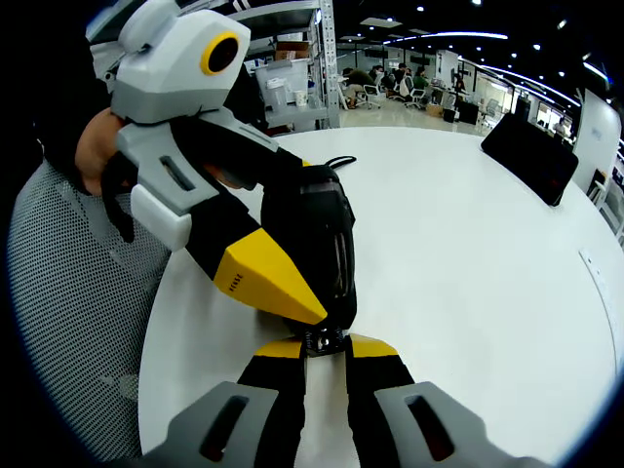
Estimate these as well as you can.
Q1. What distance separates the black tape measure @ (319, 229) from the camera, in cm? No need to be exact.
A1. Looking through the camera, the black tape measure @ (319, 229) is about 9 centimetres away.

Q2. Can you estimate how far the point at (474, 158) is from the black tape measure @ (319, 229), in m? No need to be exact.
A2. Straight-line distance, the black tape measure @ (319, 229) to the point at (474, 158): 0.41 metres.

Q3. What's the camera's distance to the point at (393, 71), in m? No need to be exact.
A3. The camera is separated from the point at (393, 71) by 3.59 metres.

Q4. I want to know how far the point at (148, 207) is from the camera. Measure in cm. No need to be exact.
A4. In this image, the depth of the point at (148, 207) is roughly 6 centimetres.

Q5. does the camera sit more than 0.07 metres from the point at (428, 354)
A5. Yes.

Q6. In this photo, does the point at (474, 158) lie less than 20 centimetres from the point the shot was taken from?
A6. No.

